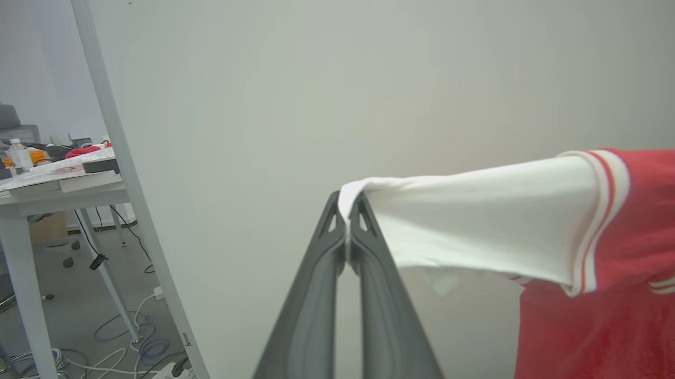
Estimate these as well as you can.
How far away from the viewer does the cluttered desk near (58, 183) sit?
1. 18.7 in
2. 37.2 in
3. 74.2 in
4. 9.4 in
1
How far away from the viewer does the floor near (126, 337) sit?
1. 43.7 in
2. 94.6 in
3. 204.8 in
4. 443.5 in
1
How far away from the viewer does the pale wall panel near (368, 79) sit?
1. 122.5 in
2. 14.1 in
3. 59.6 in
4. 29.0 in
2
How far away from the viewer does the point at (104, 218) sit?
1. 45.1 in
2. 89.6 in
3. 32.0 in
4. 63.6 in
2
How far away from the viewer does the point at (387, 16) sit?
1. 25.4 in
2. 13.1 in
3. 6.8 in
2
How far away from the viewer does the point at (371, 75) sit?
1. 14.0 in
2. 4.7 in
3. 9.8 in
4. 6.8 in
1
